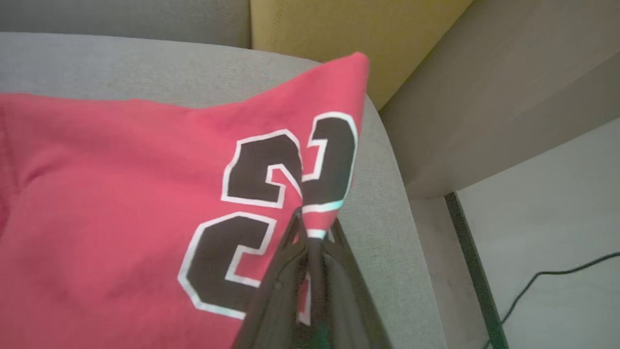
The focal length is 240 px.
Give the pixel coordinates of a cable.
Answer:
(540, 273)

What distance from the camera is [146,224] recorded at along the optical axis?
0.17 metres

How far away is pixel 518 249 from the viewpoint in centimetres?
64.5

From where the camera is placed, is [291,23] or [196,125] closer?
[196,125]

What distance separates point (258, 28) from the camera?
382 mm

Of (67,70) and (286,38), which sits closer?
(67,70)

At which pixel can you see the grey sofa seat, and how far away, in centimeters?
(388, 233), 25.0 centimeters

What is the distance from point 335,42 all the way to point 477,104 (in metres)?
0.26

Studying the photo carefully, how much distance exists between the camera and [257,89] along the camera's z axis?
27.1cm

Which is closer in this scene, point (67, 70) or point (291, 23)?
point (67, 70)

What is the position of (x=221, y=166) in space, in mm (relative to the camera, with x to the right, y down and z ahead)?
(-74, -23, 199)

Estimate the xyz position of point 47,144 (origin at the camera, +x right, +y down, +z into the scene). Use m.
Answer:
(-0.202, -0.038, 0.174)

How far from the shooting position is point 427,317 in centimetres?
22.7

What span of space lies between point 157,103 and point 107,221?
0.11 m

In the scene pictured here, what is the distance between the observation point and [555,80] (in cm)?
29.0

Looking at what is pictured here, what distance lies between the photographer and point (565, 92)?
0.972 ft

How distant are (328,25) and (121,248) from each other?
13.94 inches

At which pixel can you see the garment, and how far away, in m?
(121, 194), 0.176 m

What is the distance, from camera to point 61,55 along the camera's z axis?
0.22 meters

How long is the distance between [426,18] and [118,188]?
0.42 metres
